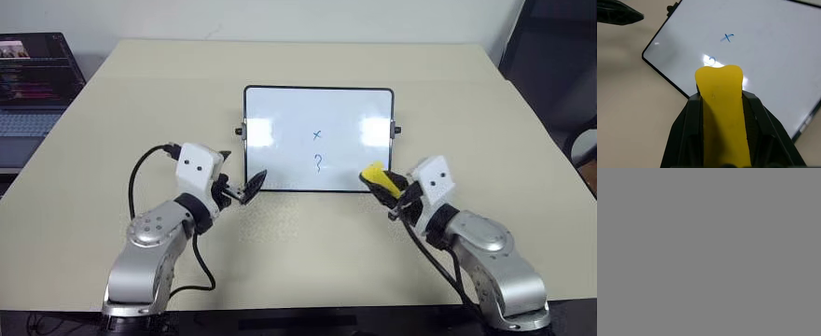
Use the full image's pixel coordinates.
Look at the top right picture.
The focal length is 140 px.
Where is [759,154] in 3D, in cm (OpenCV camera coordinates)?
(2.5, 3.5, 6.7)

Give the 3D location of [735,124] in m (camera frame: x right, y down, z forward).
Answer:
(0.018, 0.025, 0.085)

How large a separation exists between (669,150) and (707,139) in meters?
0.030

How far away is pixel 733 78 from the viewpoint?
96mm

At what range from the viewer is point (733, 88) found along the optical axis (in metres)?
0.094

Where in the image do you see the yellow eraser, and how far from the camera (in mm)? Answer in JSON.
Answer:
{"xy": [721, 94], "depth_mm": 92}

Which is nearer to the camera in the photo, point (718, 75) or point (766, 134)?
point (766, 134)

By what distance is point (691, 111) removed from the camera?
0.241 feet

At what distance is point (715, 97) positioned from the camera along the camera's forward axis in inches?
3.59

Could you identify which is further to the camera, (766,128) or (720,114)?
(720,114)

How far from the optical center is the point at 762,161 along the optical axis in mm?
66

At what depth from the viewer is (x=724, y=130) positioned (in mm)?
83

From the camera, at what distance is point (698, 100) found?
3.29 inches

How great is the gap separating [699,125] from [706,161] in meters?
0.028

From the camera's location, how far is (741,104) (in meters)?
0.089

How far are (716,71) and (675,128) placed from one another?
0.049 m
